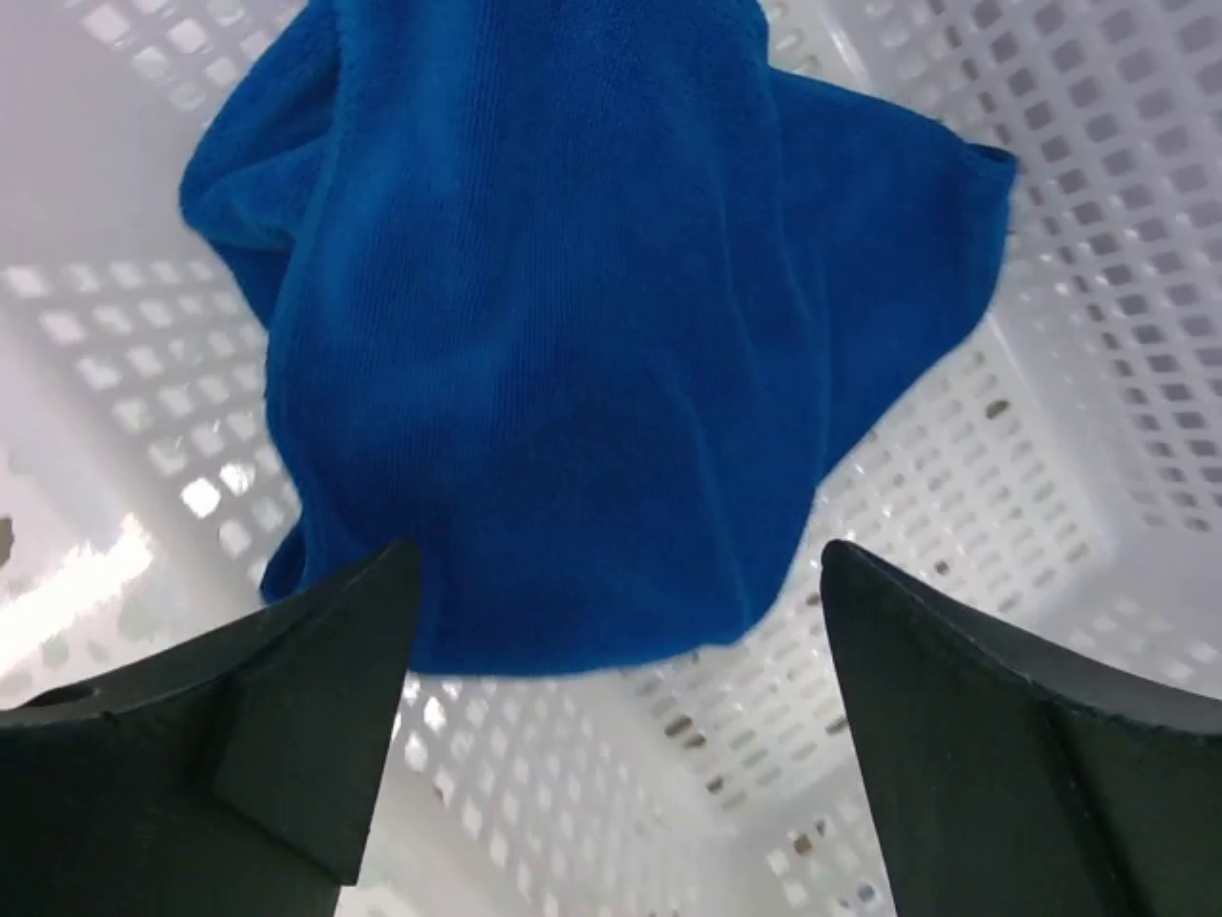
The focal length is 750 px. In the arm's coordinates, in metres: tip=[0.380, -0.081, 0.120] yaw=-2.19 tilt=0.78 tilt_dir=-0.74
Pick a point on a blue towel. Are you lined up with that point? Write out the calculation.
Blue towel: pixel (592, 277)
Where the gripper would land, going straight down: (601, 523)
Gap right in the picture ~ -0.002 m
Gap up in the picture ~ 0.061 m
Picture right, in the arm's axes = (cos(yaw), sin(yaw)) = (cos(-2.19), sin(-2.19)) = (-0.580, -0.814)
Picture up, in the arm's axes = (-sin(yaw), cos(yaw)) = (0.814, -0.580)
Move = gap right * picture right + gap up * picture up = -0.002 * (-0.580, -0.814) + 0.061 * (0.814, -0.580) = (0.051, -0.034) m
Goal = tip + move = (0.380, -0.081) + (0.051, -0.034) = (0.431, -0.115) m
Distance to move = sqrt(0.051**2 + (-0.034)**2) = 0.061 m
Lined up (within 0.02 m)? 0.061 >= 0.02, so no
